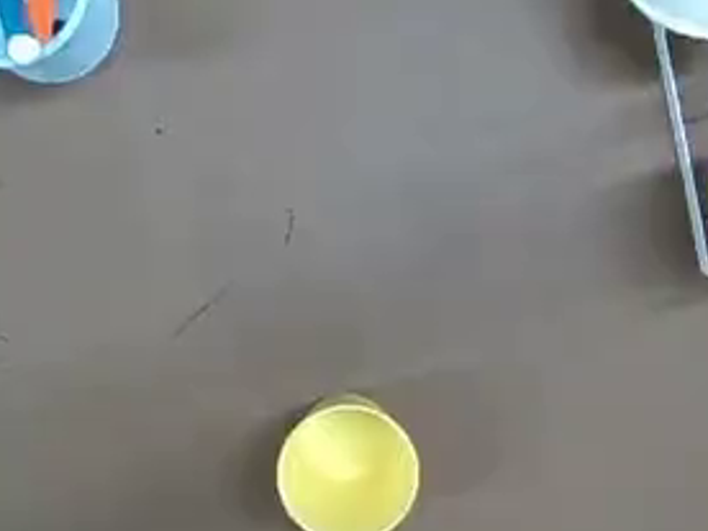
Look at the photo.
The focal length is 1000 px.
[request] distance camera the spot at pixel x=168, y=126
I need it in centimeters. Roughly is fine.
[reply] 60 cm
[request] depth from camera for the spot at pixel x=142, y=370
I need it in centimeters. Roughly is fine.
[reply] 61 cm
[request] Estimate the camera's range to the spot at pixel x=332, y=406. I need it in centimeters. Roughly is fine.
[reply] 55 cm
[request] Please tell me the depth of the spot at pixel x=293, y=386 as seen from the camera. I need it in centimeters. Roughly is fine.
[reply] 62 cm
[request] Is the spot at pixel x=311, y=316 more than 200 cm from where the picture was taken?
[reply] No
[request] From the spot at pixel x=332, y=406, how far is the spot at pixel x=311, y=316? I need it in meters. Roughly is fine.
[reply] 0.08 m
